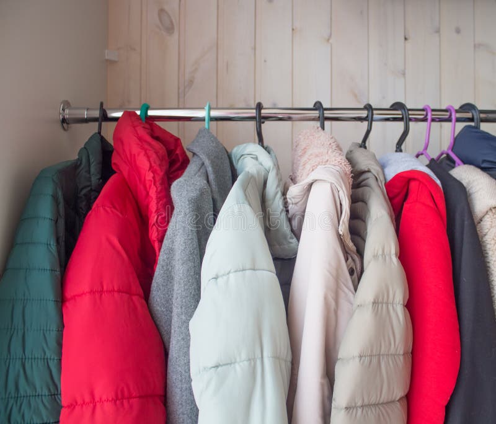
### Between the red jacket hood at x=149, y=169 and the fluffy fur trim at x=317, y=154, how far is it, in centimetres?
27 centimetres.

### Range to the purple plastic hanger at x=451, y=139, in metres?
1.18 metres.

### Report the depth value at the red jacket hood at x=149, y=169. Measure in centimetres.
101 centimetres.

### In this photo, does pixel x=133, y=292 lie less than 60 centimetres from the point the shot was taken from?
No.

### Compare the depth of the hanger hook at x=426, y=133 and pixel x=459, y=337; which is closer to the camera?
Pixel x=459, y=337.

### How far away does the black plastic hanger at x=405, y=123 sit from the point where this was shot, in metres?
1.15 metres.

